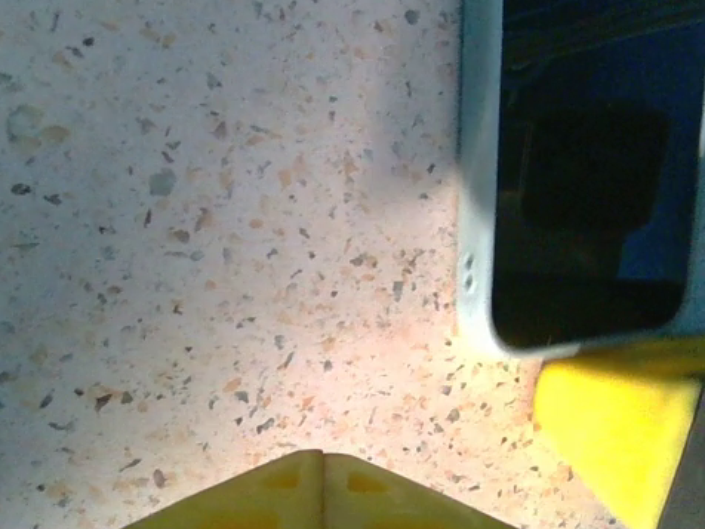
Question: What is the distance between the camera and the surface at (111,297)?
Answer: 3.8 inches.

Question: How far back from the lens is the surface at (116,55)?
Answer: 3.7 inches.

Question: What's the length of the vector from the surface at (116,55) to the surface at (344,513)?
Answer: 3.1 inches.

